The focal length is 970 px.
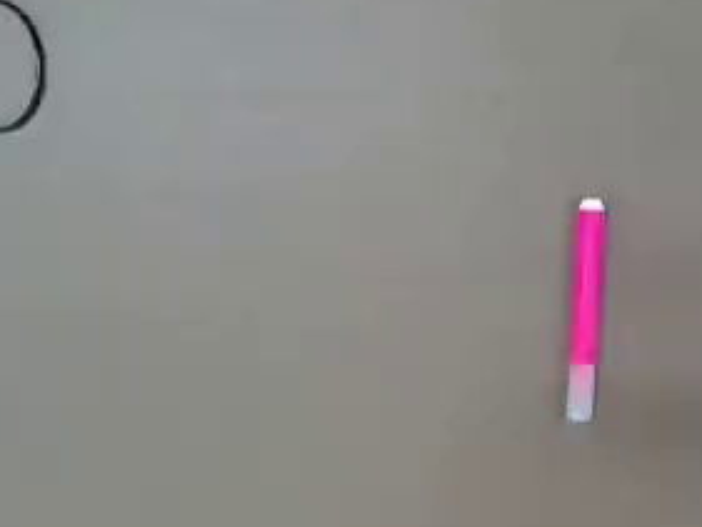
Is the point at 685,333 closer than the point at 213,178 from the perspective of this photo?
Yes

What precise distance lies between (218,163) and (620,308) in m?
0.254

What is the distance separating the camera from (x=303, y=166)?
1.937 feet

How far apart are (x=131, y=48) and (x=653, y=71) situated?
30.3 cm

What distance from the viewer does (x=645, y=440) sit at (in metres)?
0.573

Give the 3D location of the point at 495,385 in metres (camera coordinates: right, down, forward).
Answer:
(0.089, 0.075, 0.585)

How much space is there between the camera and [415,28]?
0.570m

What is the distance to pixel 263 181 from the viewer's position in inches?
23.44

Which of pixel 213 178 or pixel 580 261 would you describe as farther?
pixel 213 178

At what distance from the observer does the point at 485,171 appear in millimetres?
572

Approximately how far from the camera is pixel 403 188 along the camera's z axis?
582 mm

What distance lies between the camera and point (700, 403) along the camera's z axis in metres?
0.565

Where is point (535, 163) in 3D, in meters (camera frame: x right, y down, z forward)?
(0.109, -0.059, 0.566)

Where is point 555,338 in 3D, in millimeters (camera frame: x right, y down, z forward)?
(124, 45, 576)

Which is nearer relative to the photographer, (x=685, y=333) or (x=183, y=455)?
(x=685, y=333)

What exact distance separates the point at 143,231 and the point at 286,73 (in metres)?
0.128

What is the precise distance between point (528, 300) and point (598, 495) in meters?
0.131

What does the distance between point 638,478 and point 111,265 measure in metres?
0.348

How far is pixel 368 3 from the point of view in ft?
1.880

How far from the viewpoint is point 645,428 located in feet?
1.879

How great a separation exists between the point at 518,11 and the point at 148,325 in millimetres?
291
